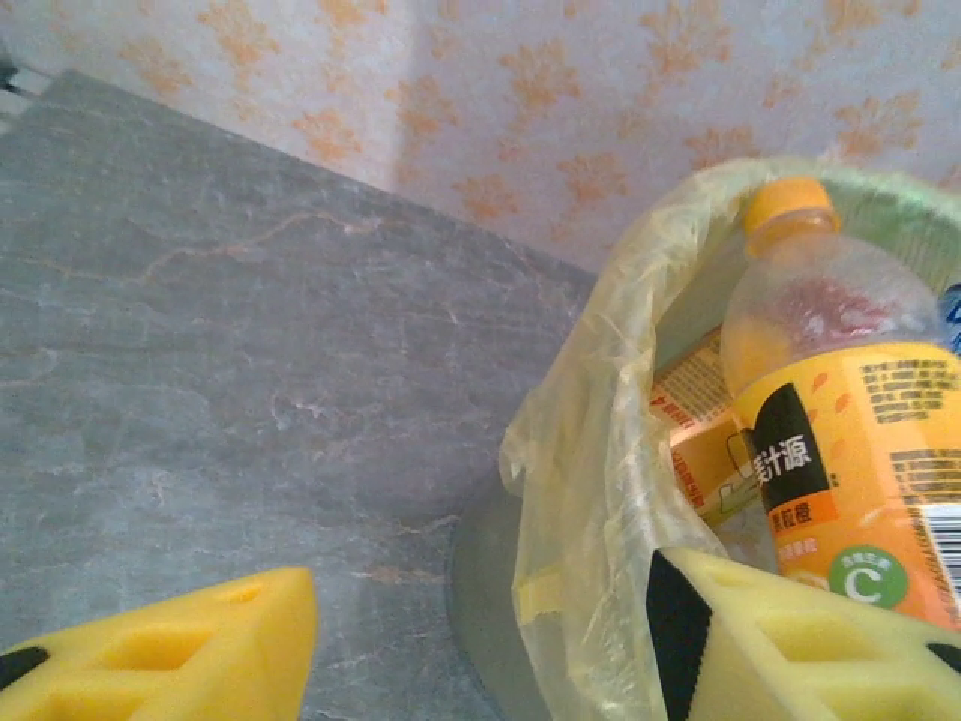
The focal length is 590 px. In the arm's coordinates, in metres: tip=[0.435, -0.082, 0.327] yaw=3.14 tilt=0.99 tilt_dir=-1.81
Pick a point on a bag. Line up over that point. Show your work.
Bag: pixel (586, 457)
Going straight down, the gripper lands at: (312, 652)
Gap right in the picture ≈ 0.047 m
Gap up in the picture ≈ 0.041 m
Picture right, in the arm's axes = (cos(yaw), sin(yaw)) = (cos(3.14), sin(3.14)) = (-1.000, 0.002)
Picture up, in the arm's axes = (-sin(yaw), cos(yaw)) = (-0.002, -1.000)
Move = gap right · picture right + gap up · picture up = 0.047 · (-1.000, 0.002) + 0.041 · (-0.002, -1.000) = (-0.047, -0.041) m
Goal = tip + move = (0.435, -0.082) + (-0.047, -0.041) = (0.388, -0.123) m
Distance to move = √((-0.047)² + (-0.041)²) = 0.062 m
Lined up before the move (within 0.02 m)? 0.062 ≥ 0.02, so no
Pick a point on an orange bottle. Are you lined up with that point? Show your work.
Orange bottle: pixel (843, 376)
Going straight down, the gripper lands at: (312, 652)
Gap right in the picture ≈ 0.108 m
Gap up in the picture ≈ 0.059 m
Picture right, in the arm's axes = (cos(yaw), sin(yaw)) = (cos(3.14), sin(3.14)) = (-1.000, 0.002)
Picture up, in the arm's axes = (-sin(yaw), cos(yaw)) = (-0.002, -1.000)
Move = gap right · picture right + gap up · picture up = 0.108 · (-1.000, 0.002) + 0.059 · (-0.002, -1.000) = (-0.108, -0.059) m
Goal = tip + move = (0.435, -0.082) + (-0.108, -0.059) = (0.327, -0.141) m
Distance to move = √((-0.108)² + (-0.059)²) = 0.123 m
Lined up (within 0.02 m)? 0.123 ≥ 0.02, so no
